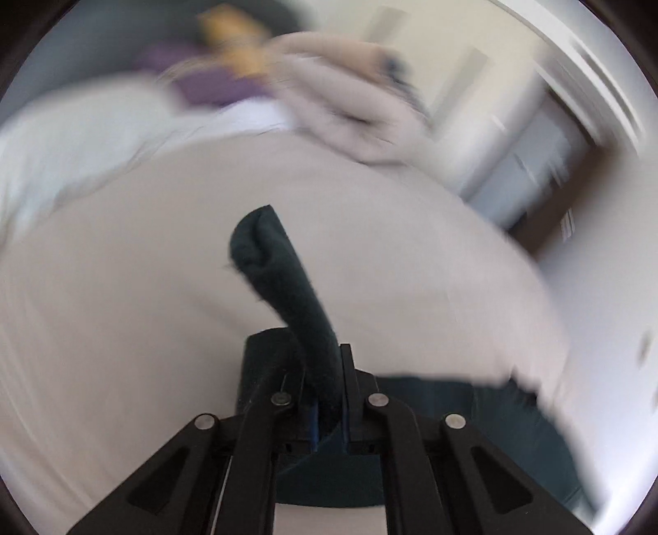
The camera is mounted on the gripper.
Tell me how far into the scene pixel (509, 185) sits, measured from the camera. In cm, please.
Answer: About 260.7 centimeters from the camera.
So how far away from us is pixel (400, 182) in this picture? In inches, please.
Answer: About 31.8 inches from the camera.
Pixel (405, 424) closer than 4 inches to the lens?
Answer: Yes.
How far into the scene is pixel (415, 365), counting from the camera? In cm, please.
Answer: About 28.3 centimeters from the camera.
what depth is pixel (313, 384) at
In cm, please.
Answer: About 8.2 centimeters.
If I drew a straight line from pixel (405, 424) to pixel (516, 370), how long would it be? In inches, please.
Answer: Close to 19.1 inches.
